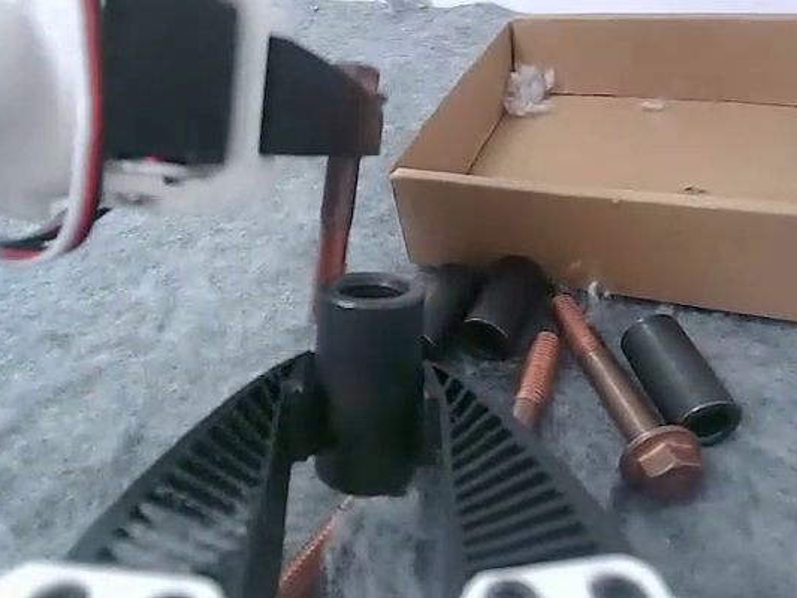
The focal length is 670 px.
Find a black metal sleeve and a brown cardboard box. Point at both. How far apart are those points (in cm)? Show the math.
Black metal sleeve: pixel (678, 377), depth ≈ 18.2 cm
Brown cardboard box: pixel (705, 201), depth ≈ 19.0 cm
Offset across the image ≈ 4.9 cm
Depth offset = 19.0 − 18.2 = 0.8 cm
Total distance = √(offset across the image² + depth offset²) = √(4.9² + 0.8²) = 5.0 cm
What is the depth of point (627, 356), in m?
0.20
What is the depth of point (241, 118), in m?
0.13
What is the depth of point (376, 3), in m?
0.53
